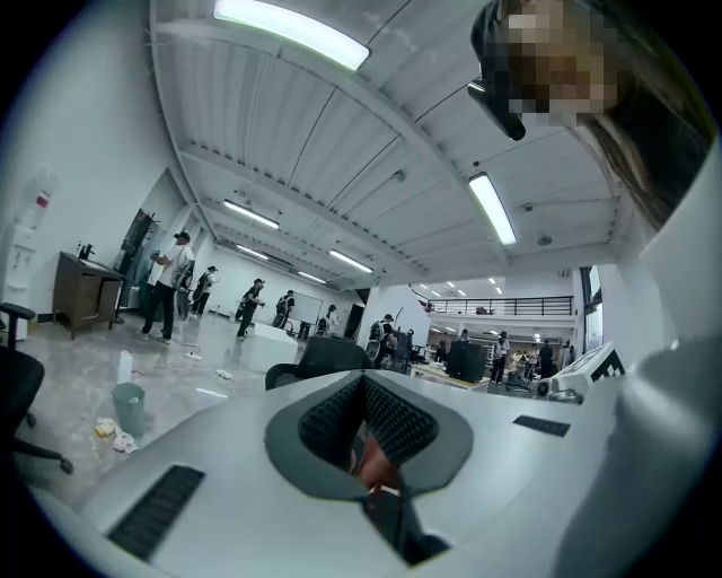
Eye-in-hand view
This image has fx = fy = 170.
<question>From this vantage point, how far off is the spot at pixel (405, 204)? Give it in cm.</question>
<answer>That's 233.0cm.</answer>
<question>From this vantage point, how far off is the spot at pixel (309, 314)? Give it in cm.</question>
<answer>That's 506.4cm.</answer>
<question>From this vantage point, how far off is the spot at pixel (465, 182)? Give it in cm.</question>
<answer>That's 160.8cm.</answer>
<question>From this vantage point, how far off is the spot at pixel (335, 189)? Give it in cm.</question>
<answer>That's 234.8cm.</answer>
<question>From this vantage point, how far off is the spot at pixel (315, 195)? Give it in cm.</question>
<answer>That's 258.5cm.</answer>
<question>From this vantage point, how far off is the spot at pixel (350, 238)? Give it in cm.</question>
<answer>That's 373.8cm.</answer>
